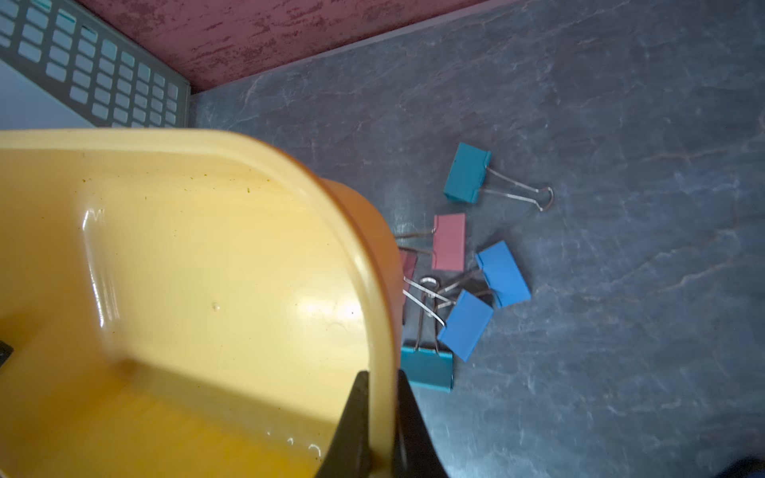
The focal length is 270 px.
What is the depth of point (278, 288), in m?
0.147
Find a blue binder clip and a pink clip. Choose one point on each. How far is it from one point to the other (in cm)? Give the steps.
Blue binder clip: pixel (468, 170), depth ~ 27.0 cm
Pink clip: pixel (447, 224), depth ~ 27.2 cm
Gap across the image ~ 5.5 cm
Depth gap = 27.2 - 27.0 = 0.2 cm
Distance = sqrt(gap across the image**2 + depth gap**2) = sqrt(5.5**2 + 0.2**2) = 5.5 cm
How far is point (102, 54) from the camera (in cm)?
35.4
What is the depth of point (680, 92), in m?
0.235
